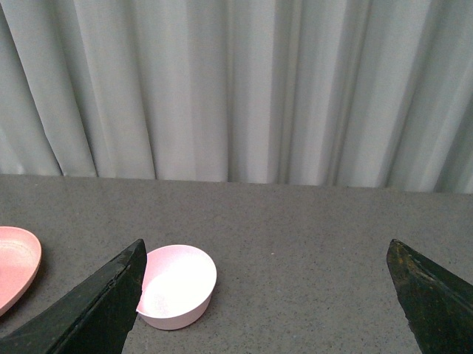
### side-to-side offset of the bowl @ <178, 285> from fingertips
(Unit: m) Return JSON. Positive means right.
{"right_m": -0.097}

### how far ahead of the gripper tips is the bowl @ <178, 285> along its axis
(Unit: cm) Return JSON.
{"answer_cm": 22.8}

